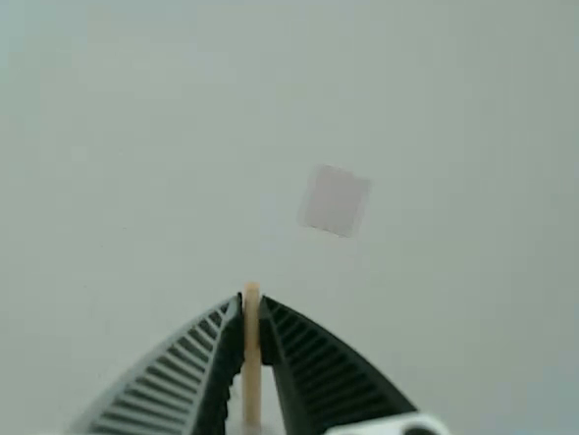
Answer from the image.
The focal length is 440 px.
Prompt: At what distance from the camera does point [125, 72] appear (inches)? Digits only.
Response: 13.8

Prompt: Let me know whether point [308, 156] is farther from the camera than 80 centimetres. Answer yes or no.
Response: no

